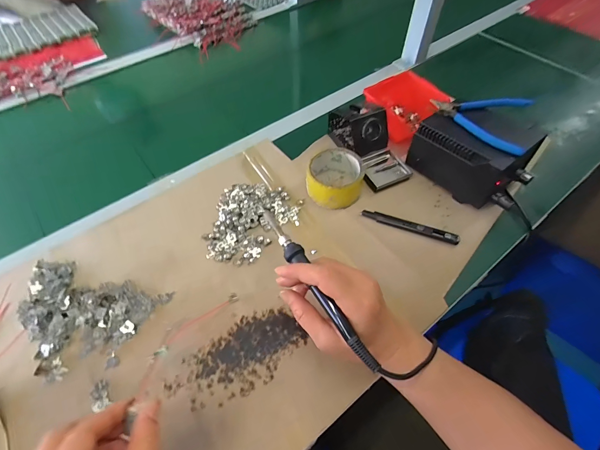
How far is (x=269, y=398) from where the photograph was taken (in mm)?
335

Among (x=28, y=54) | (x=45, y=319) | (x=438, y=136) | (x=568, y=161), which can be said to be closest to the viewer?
(x=45, y=319)

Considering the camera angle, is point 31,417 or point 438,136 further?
point 438,136

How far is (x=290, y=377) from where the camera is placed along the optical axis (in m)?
0.347

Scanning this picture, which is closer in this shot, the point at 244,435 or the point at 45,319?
the point at 244,435

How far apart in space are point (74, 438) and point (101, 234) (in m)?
0.309

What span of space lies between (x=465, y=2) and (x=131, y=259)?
6.470ft

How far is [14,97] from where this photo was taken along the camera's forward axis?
0.645 metres

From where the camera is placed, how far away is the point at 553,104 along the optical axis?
666 mm

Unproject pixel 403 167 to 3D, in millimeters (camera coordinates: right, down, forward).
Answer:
(171, -96, 507)

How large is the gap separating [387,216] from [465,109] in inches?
8.19

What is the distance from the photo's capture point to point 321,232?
1.480ft

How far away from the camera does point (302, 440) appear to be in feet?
1.030

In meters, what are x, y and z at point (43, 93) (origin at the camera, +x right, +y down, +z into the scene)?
(-0.551, -0.282, 0.653)

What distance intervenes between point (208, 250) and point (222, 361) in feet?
0.497

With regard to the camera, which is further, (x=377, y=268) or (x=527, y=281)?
(x=527, y=281)

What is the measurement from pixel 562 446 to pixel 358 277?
0.845 feet

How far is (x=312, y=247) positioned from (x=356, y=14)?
59.63 inches

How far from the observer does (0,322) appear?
0.382 meters

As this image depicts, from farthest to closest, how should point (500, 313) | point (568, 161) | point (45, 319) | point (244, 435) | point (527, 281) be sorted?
1. point (527, 281)
2. point (500, 313)
3. point (568, 161)
4. point (45, 319)
5. point (244, 435)

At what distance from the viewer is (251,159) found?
0.533m

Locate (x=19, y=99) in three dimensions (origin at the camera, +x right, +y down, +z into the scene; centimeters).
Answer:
(-59.3, -26.6, 64.4)

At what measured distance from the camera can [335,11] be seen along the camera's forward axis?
1498 millimetres
